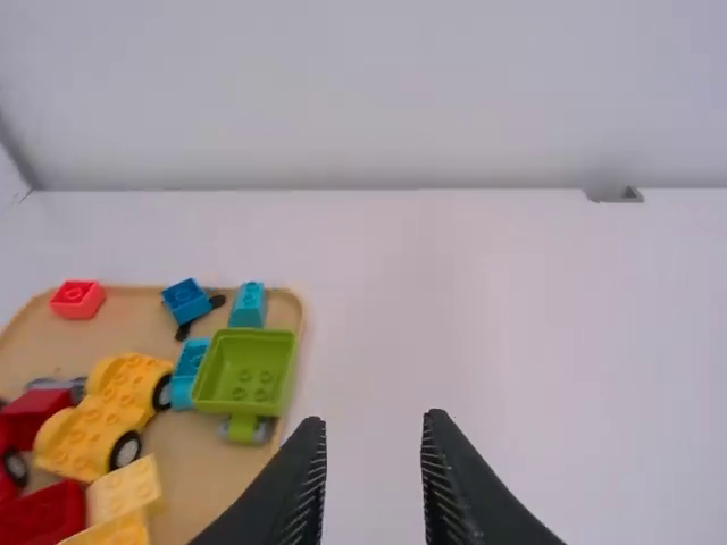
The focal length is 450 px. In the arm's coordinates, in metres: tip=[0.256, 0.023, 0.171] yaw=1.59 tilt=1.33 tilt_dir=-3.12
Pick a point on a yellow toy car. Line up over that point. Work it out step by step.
Yellow toy car: pixel (95, 420)
Where the gripper would land: below the picture
Error right in the picture ≈ -0.198 m
Error up in the picture ≈ 0.118 m
Picture right, in the arm's axes = (cos(yaw), sin(yaw)) = (cos(1.59), sin(1.59)) = (-0.019, 1.000)
Picture up, in the arm's axes = (-sin(yaw), cos(yaw)) = (-1.000, -0.019)
Move = error right × picture right + error up × picture up = -0.198 × (-0.019, 1.000) + 0.118 × (-1.000, -0.019) = (-0.114, -0.200) m
Target = tip + move = (0.256, 0.023) + (-0.114, -0.200) = (0.142, -0.177) m
Length of the move = √((-0.114)² + (-0.200)²) = 0.230 m
Lined up before the move (within 0.02 m)? 0.230 ≥ 0.02, so no
